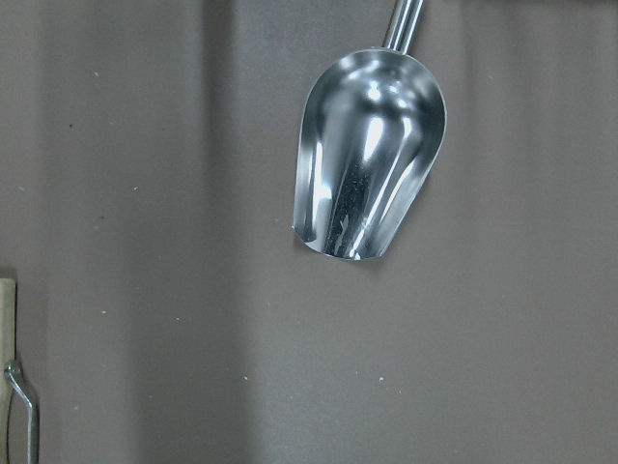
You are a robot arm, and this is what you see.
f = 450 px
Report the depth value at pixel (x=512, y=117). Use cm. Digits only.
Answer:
34.3
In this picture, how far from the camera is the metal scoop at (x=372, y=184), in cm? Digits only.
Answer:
31.5
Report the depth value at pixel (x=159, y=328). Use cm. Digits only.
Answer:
33.9
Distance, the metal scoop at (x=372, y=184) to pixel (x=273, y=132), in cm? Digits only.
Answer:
8.7
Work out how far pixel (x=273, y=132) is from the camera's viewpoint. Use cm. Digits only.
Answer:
34.1
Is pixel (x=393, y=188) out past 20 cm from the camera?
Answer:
yes
